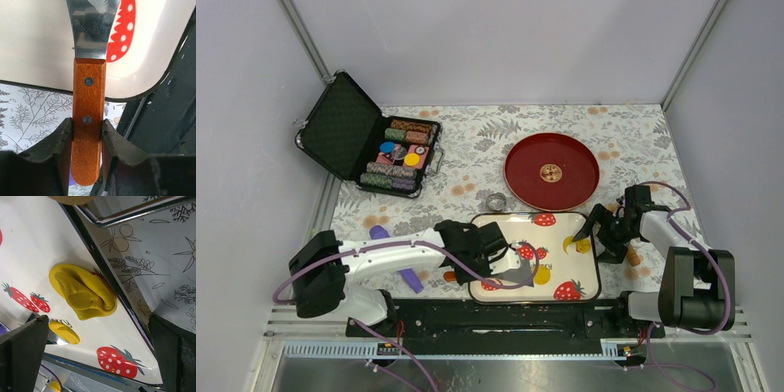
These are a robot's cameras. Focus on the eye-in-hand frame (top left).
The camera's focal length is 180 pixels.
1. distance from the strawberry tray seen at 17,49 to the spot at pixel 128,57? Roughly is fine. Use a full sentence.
distance from the strawberry tray seen at 17,49 to the spot at pixel 128,57 is roughly 4 inches
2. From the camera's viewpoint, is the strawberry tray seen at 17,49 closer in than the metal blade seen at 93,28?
Nope
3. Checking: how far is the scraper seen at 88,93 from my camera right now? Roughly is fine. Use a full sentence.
The scene depth at the scraper seen at 88,93 is 5 inches.
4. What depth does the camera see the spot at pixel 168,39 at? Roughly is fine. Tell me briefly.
The depth of the spot at pixel 168,39 is 6 inches.
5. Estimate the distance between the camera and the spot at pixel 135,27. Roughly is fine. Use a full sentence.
In this image, the depth of the spot at pixel 135,27 is roughly 6 inches.
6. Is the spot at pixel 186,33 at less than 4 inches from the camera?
Nope
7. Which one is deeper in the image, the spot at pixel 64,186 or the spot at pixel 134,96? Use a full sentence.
For the spot at pixel 134,96 versus the spot at pixel 64,186, the deeper object is the spot at pixel 134,96.
